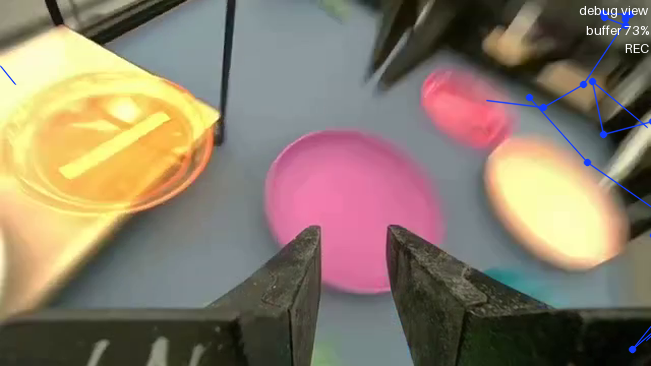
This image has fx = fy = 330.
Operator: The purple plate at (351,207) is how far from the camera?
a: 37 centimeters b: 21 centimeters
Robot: a: 37 centimeters
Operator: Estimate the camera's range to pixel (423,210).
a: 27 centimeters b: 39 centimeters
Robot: b: 39 centimeters
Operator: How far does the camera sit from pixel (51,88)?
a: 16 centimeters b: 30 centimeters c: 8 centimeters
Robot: b: 30 centimeters
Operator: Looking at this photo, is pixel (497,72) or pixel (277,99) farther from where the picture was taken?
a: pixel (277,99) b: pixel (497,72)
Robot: b: pixel (497,72)
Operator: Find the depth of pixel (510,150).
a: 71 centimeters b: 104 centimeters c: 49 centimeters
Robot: c: 49 centimeters
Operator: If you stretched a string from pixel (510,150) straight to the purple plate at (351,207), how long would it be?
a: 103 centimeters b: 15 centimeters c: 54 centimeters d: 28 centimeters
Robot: d: 28 centimeters
